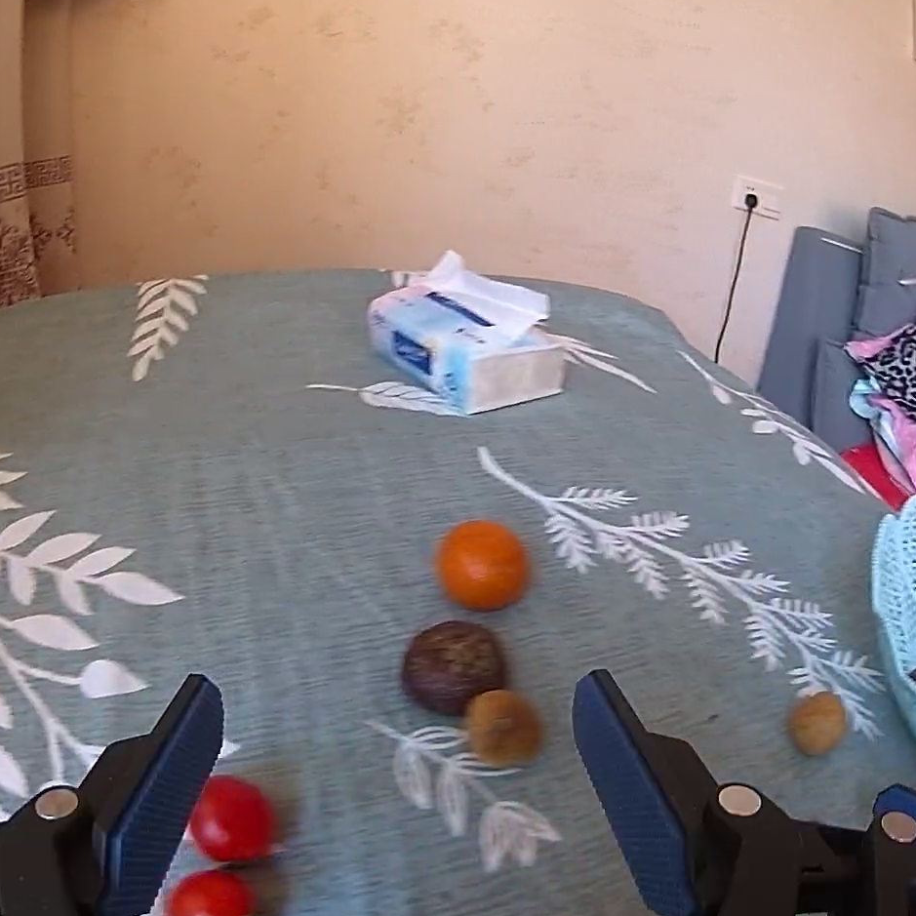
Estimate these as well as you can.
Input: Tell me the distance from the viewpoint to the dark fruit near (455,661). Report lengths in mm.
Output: Depth: 213 millimetres.
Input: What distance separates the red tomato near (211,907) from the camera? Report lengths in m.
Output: It's roughly 0.133 metres from the lens.
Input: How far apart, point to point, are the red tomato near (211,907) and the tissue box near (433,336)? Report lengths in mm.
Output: ~357 millimetres
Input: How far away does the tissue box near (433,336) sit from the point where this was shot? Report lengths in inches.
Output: I'd estimate 15.5 inches.
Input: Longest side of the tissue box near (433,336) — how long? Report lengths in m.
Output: I'd say 0.150 metres.
